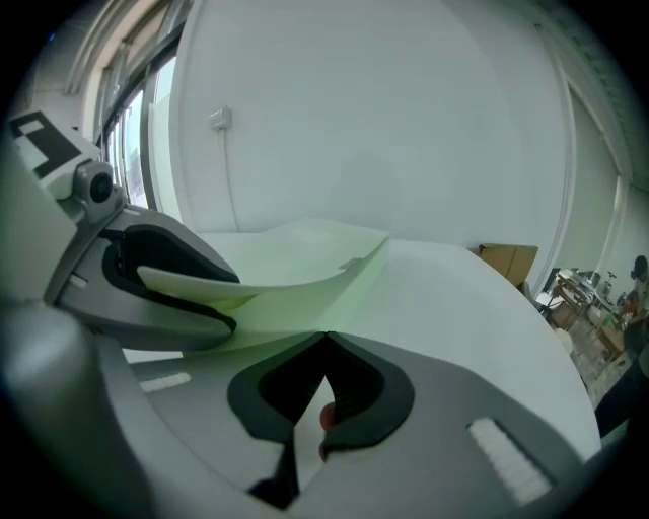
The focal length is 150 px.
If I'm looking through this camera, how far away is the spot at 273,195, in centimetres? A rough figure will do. Looks like 56 cm.
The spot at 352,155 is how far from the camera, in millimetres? Its depth is about 459 mm.
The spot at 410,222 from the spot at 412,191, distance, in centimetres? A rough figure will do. approx 12 cm
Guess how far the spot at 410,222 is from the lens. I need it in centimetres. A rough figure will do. Close to 52 cm.
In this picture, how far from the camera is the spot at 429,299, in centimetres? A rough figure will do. Depth: 24 cm.
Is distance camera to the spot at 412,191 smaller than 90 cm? Yep
